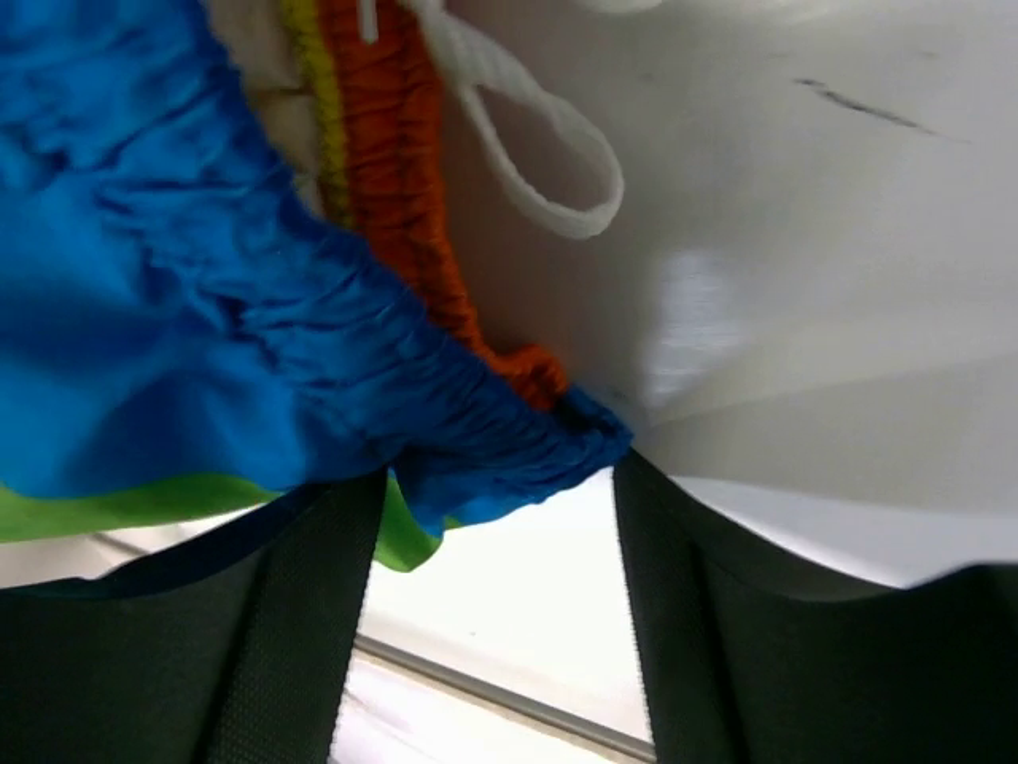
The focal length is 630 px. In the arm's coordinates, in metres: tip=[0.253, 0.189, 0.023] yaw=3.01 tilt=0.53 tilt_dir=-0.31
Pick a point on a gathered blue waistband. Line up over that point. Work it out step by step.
Gathered blue waistband: pixel (479, 420)
Going straight down, the gripper lands at: (498, 457)
Error right in the image ≈ 0.010 m, ignoring height (the point only appears left of the landing spot because of the viewpoint)
Error up in the image ≈ 0.039 m
Image right, in the arm's axes = (cos(yaw), sin(yaw)) = (cos(3.01), sin(3.01)) = (-0.991, 0.131)
Image up, in the arm's axes = (-sin(yaw), cos(yaw)) = (-0.131, -0.991)
Move = error right × image right + error up × image up = 0.010 × (-0.991, 0.131) + 0.039 × (-0.131, -0.991) = (-0.015, -0.037) m
Target = tip + move = (0.253, 0.189) + (-0.015, -0.037) = (0.238, 0.152) m
Length of the move = √((-0.015)² + (-0.037)²) = 0.040 m
Lined up to begin with (within 0.02 m)? 0.040 ≥ 0.02, so no
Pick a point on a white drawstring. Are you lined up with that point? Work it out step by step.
White drawstring: pixel (525, 144)
Going straight down, the gripper lands at: (498, 457)
Error right in the image ≈ 0.001 m
Error up in the image ≈ 0.073 m
Image right, in the arm's axes = (cos(yaw), sin(yaw)) = (cos(3.01), sin(3.01)) = (-0.991, 0.131)
Image up, in the arm's axes = (-sin(yaw), cos(yaw)) = (-0.131, -0.991)
Move = error right × image right + error up × image up = 0.001 × (-0.991, 0.131) + 0.073 × (-0.131, -0.991) = (-0.011, -0.072) m
Target = tip + move = (0.253, 0.189) + (-0.011, -0.072) = (0.242, 0.117) m
Length of the move = √((-0.011)² + (-0.072)²) = 0.073 m
Lined up (within 0.02 m)? 0.073 ≥ 0.02, so no
